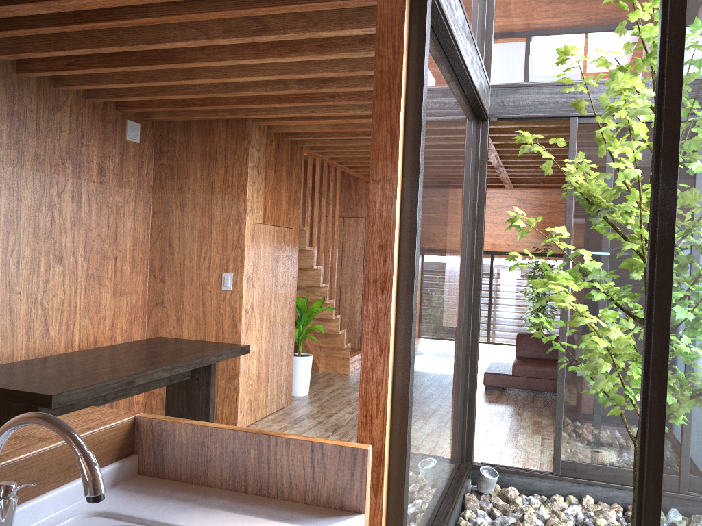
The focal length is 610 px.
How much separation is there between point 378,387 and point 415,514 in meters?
0.89

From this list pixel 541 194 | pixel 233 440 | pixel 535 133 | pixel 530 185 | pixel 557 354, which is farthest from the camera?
pixel 541 194

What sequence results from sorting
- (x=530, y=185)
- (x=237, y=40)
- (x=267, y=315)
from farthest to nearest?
(x=530, y=185)
(x=267, y=315)
(x=237, y=40)

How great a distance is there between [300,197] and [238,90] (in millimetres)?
1791

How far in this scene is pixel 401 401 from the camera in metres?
2.05

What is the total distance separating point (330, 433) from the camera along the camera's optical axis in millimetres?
4555

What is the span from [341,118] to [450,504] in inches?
103

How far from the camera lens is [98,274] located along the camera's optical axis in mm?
4206

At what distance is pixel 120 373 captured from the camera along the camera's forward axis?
2921mm

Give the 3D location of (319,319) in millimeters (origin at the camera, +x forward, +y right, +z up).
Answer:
(6631, -456, -579)

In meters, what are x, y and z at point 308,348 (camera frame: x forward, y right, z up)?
(6.73, -0.58, -0.91)

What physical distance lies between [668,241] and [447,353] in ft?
5.29

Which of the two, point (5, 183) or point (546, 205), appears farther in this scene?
point (546, 205)

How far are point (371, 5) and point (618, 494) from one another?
3160 mm

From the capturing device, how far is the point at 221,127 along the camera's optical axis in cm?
454

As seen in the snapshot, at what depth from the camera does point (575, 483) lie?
150 inches

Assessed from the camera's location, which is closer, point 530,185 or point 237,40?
point 237,40

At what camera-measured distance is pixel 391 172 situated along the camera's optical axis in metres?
2.01

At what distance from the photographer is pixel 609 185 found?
3772 mm

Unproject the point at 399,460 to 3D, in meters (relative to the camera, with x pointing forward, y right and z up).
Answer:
(2.05, 0.13, -0.66)

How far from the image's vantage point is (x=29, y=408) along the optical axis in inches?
103

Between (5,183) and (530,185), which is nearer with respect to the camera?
(5,183)

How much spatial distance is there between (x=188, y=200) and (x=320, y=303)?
1.88 metres
